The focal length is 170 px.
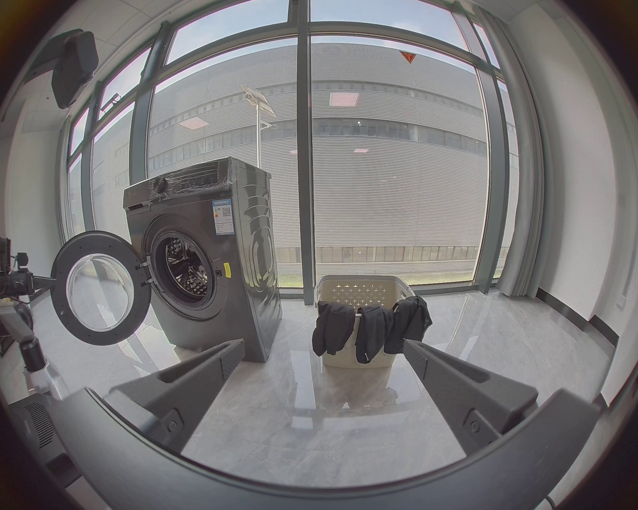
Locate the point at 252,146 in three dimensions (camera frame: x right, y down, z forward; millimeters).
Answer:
(-442, -718, 984)

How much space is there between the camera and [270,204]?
0.824m

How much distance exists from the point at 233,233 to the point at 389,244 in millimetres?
1012

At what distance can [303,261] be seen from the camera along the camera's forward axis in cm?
106.9

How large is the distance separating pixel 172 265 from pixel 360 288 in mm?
917

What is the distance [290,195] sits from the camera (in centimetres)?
107.3

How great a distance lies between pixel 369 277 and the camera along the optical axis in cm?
78.5

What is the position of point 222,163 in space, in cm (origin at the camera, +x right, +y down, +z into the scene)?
(-28.6, -27.3, 43.5)

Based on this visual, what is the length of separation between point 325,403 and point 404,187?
126.0cm

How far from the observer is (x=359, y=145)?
971 mm

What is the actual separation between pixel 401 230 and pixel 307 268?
702 millimetres

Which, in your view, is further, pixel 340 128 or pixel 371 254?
pixel 371 254

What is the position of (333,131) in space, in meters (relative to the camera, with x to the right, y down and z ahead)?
(0.088, -0.774, 0.943)

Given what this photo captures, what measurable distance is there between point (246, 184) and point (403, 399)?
0.985 m

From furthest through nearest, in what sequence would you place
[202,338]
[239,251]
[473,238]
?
[473,238], [202,338], [239,251]

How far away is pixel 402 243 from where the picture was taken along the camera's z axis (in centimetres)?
116.4

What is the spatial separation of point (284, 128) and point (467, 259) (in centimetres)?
172.3

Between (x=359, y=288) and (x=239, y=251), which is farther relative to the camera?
(x=359, y=288)

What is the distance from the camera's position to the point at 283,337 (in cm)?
87.0

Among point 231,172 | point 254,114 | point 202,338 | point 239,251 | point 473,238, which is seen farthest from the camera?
point 473,238

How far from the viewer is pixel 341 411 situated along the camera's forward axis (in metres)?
0.487

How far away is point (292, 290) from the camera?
1265 millimetres

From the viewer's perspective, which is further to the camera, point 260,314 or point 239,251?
point 260,314
